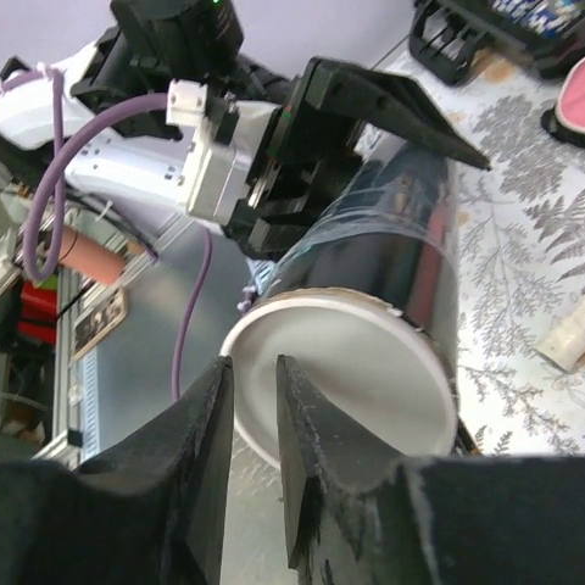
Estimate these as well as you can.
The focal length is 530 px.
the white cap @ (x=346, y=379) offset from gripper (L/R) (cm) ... right by 2.5
